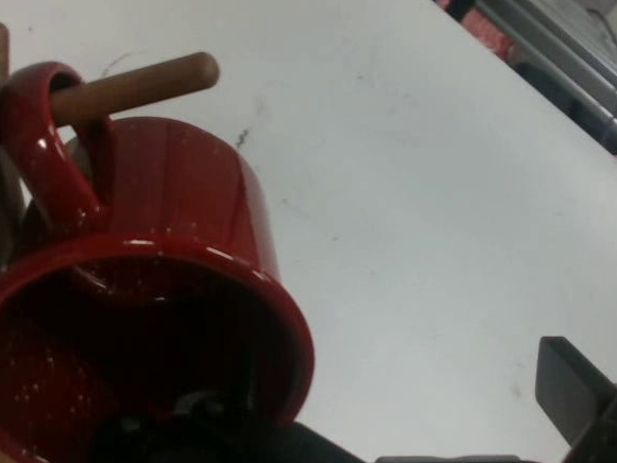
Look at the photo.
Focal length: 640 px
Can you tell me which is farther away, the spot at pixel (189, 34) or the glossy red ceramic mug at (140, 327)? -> The spot at pixel (189, 34) is the more distant one.
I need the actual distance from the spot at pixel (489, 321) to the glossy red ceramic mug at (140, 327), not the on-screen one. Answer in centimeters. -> About 33.4 cm, straight-line.
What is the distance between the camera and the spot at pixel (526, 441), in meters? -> Depth: 0.477 m.
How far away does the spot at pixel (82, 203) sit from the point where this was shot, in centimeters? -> 17.1 cm from the camera.
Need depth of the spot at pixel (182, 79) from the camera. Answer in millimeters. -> Maybe 162 mm.
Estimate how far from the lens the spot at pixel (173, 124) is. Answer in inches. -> It's roughly 8.7 in from the lens.
